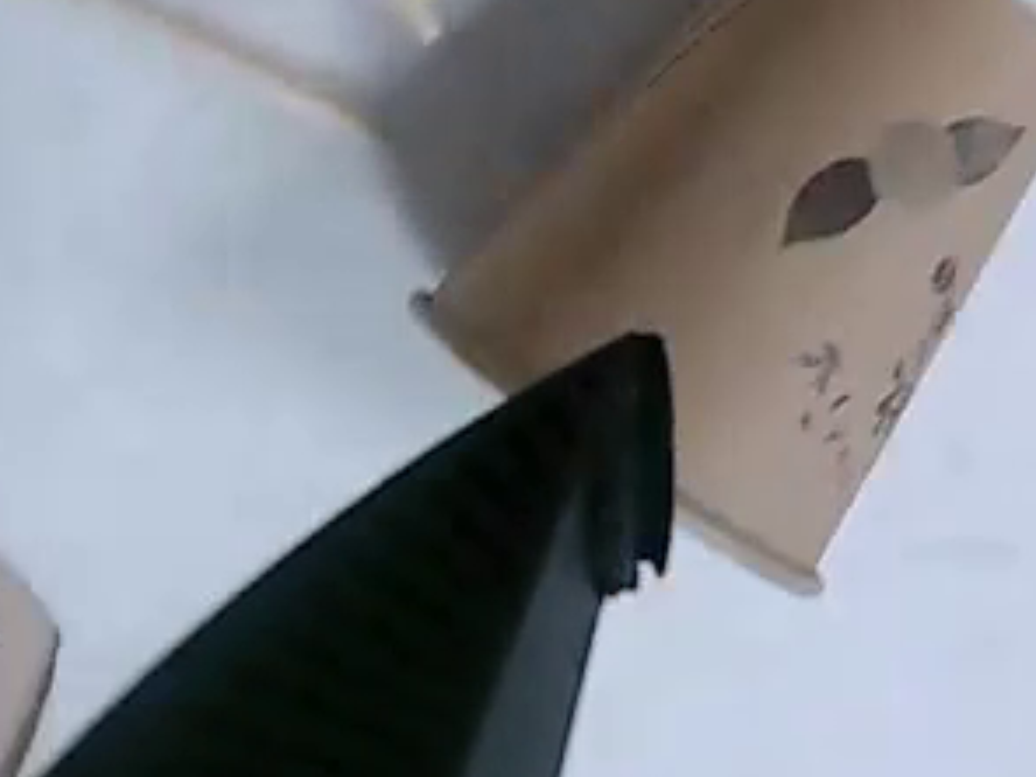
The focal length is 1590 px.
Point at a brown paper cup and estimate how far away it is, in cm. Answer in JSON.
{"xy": [806, 183], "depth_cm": 21.0}
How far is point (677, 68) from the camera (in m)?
0.228
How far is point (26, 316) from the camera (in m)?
0.236
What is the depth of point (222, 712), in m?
0.093
